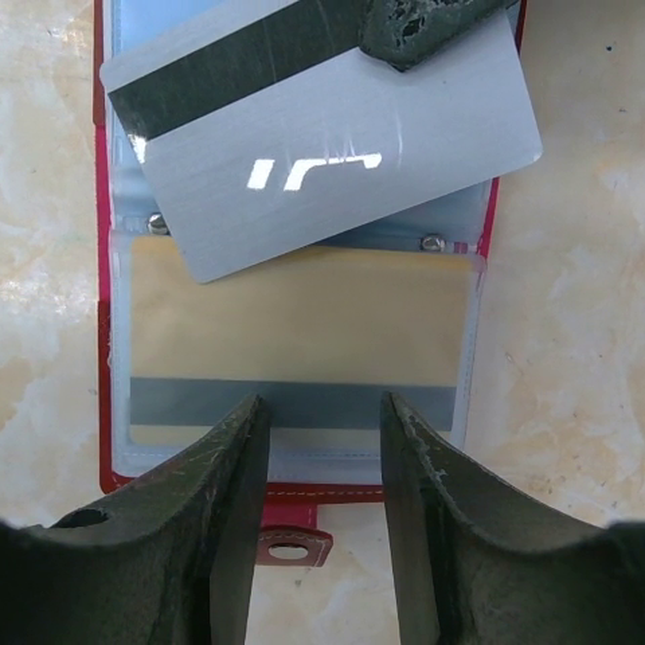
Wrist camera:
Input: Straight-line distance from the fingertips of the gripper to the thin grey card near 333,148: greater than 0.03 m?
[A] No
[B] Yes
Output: [B] Yes
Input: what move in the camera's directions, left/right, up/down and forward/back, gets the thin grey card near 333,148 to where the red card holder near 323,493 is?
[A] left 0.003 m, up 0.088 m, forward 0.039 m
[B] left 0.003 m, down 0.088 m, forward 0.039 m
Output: [B] left 0.003 m, down 0.088 m, forward 0.039 m
